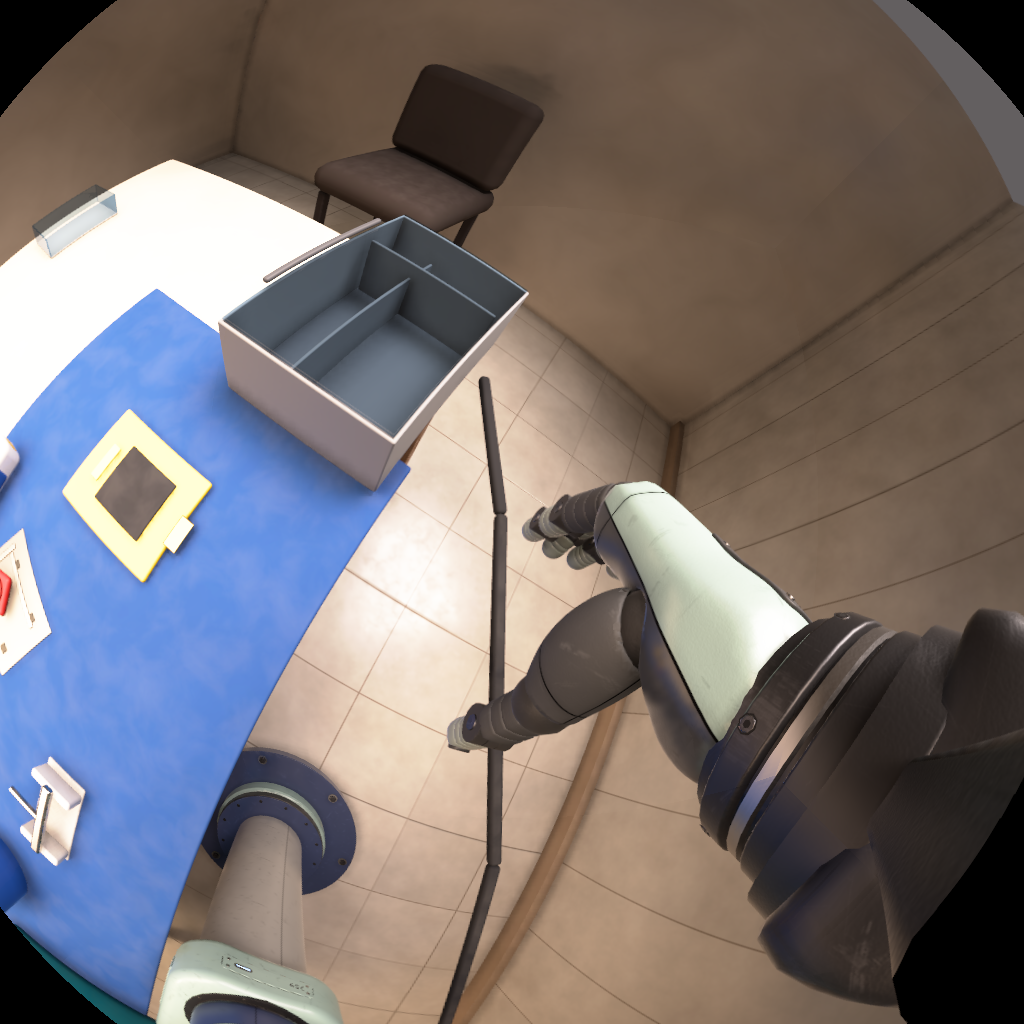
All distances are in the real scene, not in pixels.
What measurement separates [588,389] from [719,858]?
1965 mm

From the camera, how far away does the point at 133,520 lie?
0.928 feet

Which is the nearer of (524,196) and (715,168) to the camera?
(715,168)

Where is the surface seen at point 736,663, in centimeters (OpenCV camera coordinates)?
(4.3, 2.9, 6.2)

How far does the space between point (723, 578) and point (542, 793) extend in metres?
1.380

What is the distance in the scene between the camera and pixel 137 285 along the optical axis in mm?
348

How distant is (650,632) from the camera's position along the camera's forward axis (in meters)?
0.082

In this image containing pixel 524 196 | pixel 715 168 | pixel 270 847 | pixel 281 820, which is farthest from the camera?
pixel 524 196

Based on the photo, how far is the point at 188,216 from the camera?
1.378 feet

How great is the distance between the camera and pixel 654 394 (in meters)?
2.027

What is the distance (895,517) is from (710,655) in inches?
46.58

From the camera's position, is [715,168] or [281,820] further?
[715,168]

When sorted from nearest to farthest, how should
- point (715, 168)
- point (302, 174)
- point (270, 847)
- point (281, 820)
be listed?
point (270, 847)
point (281, 820)
point (715, 168)
point (302, 174)

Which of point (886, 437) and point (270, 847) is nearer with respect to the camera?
point (270, 847)

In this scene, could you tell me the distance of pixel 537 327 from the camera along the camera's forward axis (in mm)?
1886

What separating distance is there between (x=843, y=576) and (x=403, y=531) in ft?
4.335

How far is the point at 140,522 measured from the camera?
0.942 feet

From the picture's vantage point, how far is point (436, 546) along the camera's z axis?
1.236 meters

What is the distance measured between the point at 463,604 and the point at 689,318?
1.635m

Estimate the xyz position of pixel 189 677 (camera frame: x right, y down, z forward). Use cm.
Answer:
(-33.1, 17.0, 27.8)

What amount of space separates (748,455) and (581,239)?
1.236m

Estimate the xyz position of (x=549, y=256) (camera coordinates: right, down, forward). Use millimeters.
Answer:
(183, -1248, 1618)

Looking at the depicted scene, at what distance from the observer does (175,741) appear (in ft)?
0.796
